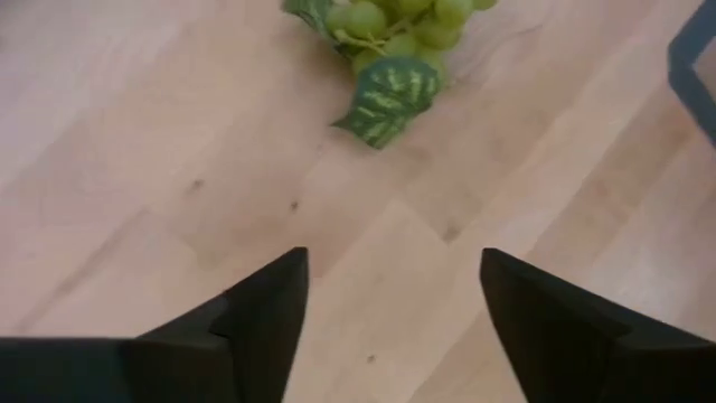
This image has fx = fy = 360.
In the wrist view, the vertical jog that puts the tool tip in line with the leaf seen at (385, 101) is 1.7 in up.
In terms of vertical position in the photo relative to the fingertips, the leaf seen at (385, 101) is further up.
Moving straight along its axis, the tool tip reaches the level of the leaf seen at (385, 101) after 3.3 in.
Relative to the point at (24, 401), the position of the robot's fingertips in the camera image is higher.
